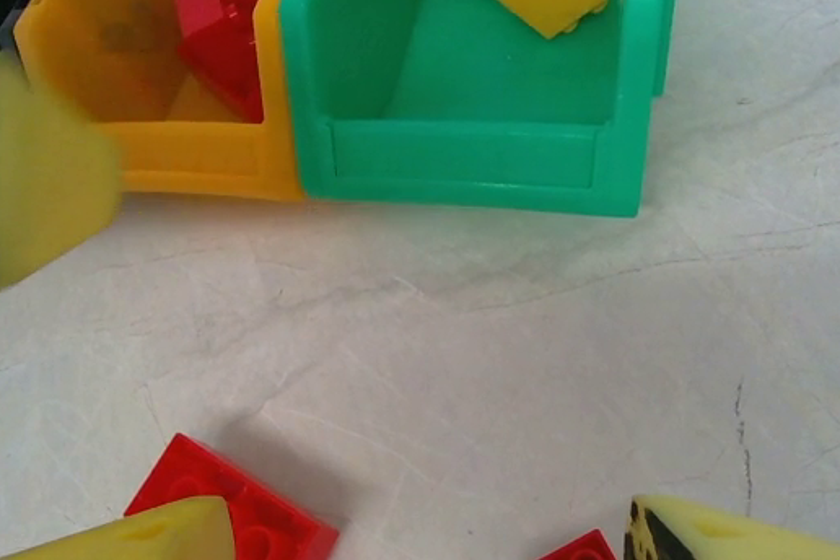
After mirroring the image left-to-right, is the red lego located at column 282, row 546 on the left or right side?
=> right
To keep clear of the red lego located at column 282, row 546, which way should the gripper head, left or right, from the camera's view?
=> right
To set a sponge in the opposite half of the image from the orange bin located at column 96, row 33, should the robot put it in the right or left half?
=> right
To tow the orange bin located at column 96, row 33 further from the centre of the photo, which side of it should the rope be tied to, left or right?
=> left
